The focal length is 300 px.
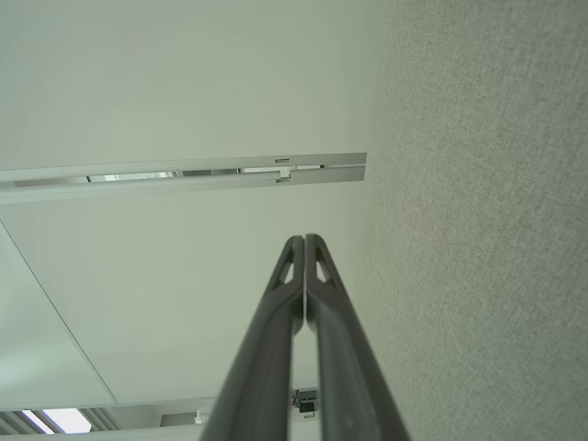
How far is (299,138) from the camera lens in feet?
2.420

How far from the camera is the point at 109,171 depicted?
0.743 meters

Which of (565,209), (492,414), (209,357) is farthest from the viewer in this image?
(209,357)

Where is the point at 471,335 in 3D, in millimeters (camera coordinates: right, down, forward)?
(121, 79, 203)

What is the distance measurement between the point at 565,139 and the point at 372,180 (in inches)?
10.64

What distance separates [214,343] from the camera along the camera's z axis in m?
1.106

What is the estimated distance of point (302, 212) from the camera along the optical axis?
0.846 m

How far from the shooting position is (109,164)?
73.8 cm

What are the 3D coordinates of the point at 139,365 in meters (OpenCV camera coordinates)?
(-0.594, 0.559, 1.150)

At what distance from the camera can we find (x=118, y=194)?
0.777 meters

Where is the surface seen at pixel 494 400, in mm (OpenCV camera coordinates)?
(127, 114, 187)

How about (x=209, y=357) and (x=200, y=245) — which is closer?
(x=200, y=245)

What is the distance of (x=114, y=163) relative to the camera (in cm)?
74.1

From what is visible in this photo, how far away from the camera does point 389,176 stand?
0.333m

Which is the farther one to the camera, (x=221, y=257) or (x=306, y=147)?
(x=221, y=257)

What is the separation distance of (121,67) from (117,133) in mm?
149

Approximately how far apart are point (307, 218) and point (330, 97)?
327 millimetres

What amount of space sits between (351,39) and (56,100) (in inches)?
26.26

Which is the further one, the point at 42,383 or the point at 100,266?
the point at 42,383

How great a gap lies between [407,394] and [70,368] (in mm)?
1314

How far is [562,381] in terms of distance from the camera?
0.141 metres

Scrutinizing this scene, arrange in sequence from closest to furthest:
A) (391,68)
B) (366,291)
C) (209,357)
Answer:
(391,68), (366,291), (209,357)

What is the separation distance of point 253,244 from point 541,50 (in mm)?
803
